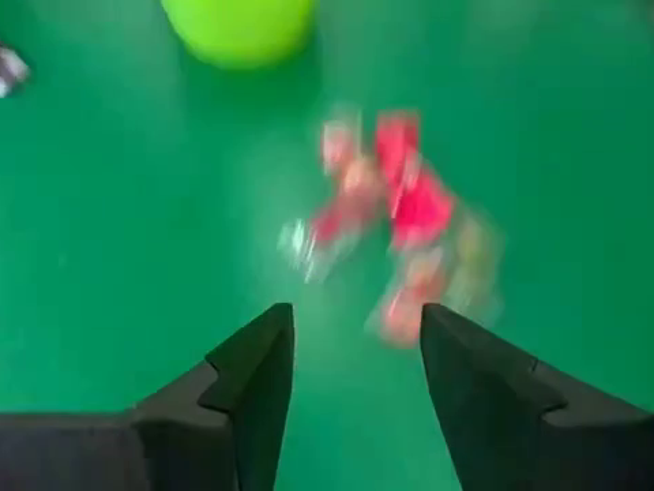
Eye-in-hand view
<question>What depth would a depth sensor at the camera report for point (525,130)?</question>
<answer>It's about 321 millimetres away.</answer>
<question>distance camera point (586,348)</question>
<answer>262 millimetres or so.</answer>
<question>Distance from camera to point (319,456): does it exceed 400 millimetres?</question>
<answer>No</answer>
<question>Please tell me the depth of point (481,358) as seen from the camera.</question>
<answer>Roughly 76 millimetres from the viewpoint.</answer>
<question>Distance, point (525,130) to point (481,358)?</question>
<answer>They're about 290 millimetres apart.</answer>
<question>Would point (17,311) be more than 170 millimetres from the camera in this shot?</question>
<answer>Yes</answer>
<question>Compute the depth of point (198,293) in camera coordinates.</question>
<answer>Estimated at 264 millimetres.</answer>
